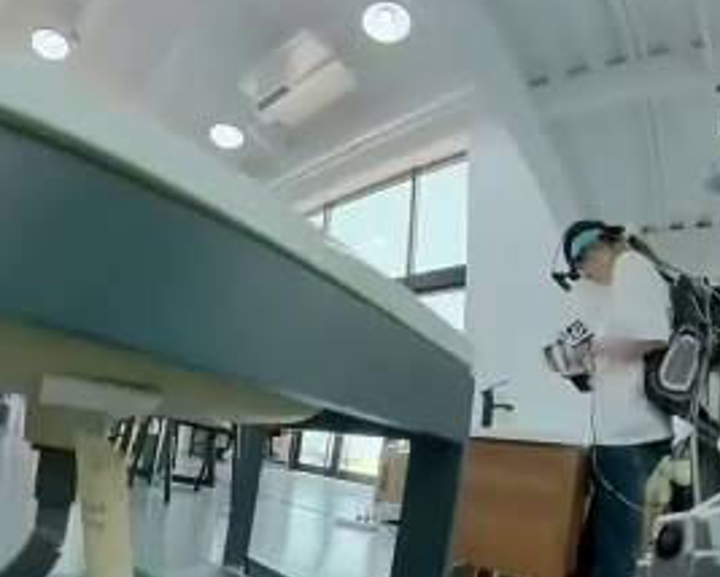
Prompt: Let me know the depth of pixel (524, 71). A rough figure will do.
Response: Around 241cm.

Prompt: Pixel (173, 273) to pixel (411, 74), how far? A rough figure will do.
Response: Around 595cm.

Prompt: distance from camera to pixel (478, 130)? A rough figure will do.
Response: Around 524cm.

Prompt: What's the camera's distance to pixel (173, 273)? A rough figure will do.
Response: Around 19cm.

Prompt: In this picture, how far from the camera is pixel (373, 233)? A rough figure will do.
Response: Around 616cm.

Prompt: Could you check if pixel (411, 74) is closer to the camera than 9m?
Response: Yep.

